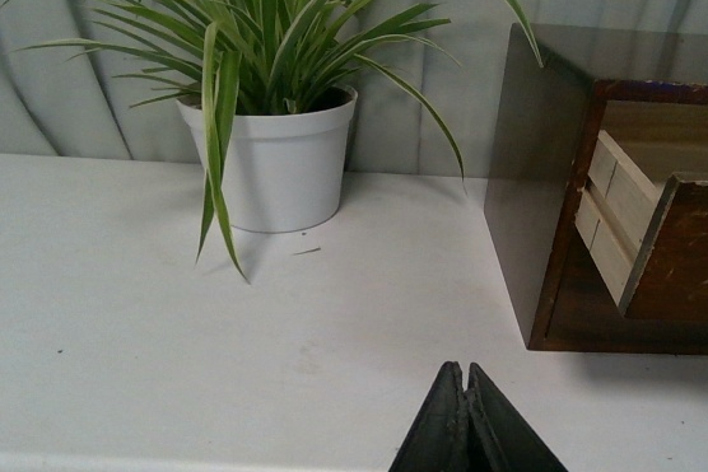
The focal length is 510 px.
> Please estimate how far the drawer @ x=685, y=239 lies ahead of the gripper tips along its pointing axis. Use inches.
5.0 inches
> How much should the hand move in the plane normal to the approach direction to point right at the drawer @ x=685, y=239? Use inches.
4.5 inches to the right, 1.1 inches down
